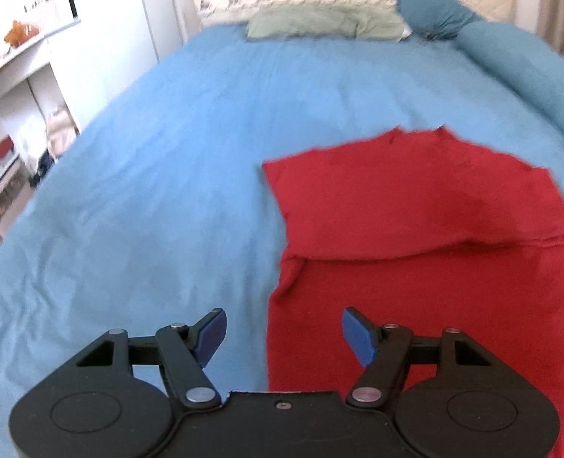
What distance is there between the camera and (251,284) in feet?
0.791

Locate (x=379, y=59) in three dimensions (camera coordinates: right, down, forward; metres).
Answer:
(0.278, -0.499, 0.672)

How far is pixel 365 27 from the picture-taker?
85.2cm

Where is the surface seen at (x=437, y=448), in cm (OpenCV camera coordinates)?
(3.1, 4.2, 3.6)

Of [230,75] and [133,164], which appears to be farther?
[230,75]

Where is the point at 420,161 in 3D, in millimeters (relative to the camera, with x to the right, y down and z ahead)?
(180, -91, 328)

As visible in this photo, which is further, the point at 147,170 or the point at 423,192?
the point at 147,170

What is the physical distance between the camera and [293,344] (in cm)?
19.8

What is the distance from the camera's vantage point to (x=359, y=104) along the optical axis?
461mm

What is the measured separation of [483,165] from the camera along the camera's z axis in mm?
318

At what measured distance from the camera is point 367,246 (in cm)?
24.7

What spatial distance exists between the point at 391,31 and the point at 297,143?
0.911m

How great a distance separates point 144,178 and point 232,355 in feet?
0.907

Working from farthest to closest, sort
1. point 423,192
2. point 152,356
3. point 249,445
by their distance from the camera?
point 423,192
point 152,356
point 249,445

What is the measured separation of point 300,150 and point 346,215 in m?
0.134

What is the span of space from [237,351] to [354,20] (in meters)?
1.166

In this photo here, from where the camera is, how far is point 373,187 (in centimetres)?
30.0

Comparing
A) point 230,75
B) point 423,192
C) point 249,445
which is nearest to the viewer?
point 249,445

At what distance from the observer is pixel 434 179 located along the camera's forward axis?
0.992 feet

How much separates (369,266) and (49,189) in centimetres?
50.2

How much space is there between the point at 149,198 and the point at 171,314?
0.169 meters

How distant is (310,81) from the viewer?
548 millimetres

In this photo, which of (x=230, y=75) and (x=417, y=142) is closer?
(x=417, y=142)
